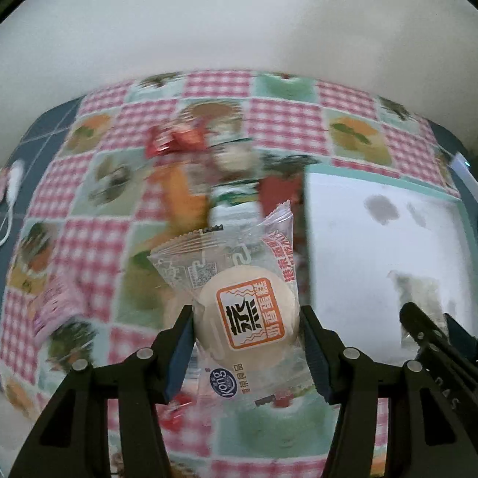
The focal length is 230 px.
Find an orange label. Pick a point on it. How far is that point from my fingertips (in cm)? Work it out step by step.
Where the fingertips would meet: pixel (245, 311), depth ~ 13.1 cm
Orange label: pixel (249, 309), depth ~ 9.4 cm
Ahead = object depth - fingertip depth = 9.4 - 13.1 = -3.7 cm
Right of the fingertips ~ 0.2 cm
Down from the fingertips ~ -1.1 cm
Straight-line distance = sqrt(ahead**2 + right**2 + down**2) = sqrt((-3.7)**2 + 0.2**2 + (-1.1)**2) = 3.9 cm
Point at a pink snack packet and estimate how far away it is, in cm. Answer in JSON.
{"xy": [61, 301], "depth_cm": 17.5}
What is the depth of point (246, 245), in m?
0.105
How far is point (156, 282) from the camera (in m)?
0.219
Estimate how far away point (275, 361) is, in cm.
9.6
